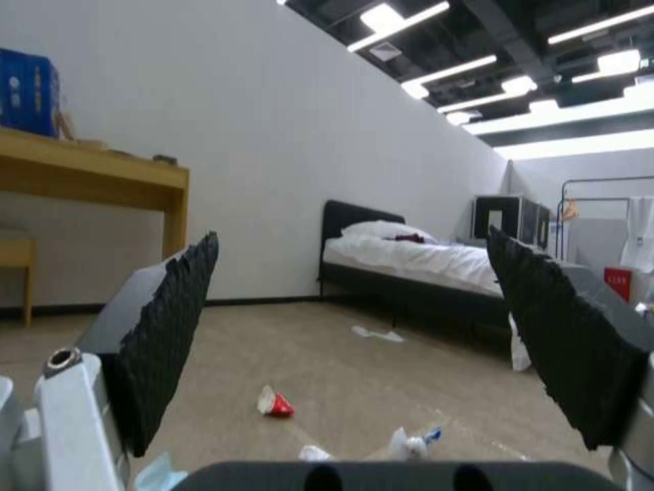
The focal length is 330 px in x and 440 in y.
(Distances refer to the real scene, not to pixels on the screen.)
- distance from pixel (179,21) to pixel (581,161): 6.4 m
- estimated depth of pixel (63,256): 2.1 m
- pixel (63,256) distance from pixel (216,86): 1.4 m
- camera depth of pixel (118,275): 2.3 m
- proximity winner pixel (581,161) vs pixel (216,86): pixel (216,86)
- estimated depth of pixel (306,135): 3.3 m
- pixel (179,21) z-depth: 2.5 m
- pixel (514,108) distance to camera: 7.9 m
